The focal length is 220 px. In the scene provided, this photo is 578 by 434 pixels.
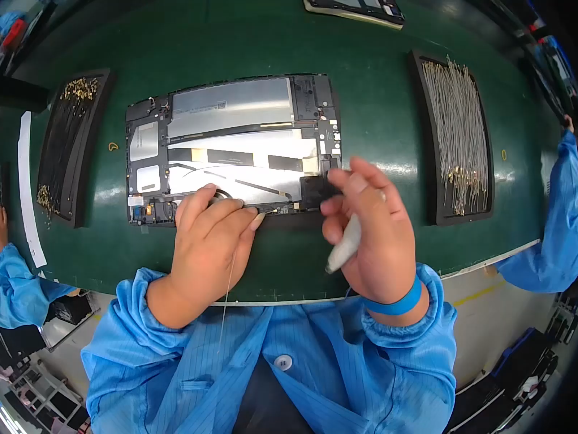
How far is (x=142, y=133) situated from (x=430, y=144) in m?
0.353

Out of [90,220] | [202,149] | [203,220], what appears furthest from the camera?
[90,220]

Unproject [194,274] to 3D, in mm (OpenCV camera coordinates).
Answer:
(-82, 51, 177)

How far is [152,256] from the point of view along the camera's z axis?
243mm

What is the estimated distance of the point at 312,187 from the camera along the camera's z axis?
0.724 ft

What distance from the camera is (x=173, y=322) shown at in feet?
0.617

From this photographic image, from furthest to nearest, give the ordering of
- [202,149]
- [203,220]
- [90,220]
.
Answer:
[90,220] → [202,149] → [203,220]

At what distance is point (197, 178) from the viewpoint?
21.3cm

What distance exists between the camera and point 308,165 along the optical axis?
0.717ft

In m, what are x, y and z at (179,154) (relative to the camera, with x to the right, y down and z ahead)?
(-0.114, -0.067, 0.206)

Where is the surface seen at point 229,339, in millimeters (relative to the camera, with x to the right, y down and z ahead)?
(-58, 128, 200)

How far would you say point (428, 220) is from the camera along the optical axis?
264 mm

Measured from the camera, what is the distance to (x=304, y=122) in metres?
0.209

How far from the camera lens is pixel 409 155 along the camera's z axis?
0.252 metres

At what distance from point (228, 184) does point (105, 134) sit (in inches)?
8.17

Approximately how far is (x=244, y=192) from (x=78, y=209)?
0.256 m

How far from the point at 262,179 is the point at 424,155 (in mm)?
216

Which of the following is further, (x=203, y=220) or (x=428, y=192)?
(x=428, y=192)

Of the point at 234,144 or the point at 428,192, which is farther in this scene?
the point at 428,192

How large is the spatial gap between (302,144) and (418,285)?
0.566ft

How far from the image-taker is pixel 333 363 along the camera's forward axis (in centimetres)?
19.0

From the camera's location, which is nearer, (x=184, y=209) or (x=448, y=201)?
(x=184, y=209)

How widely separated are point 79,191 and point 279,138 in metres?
0.288
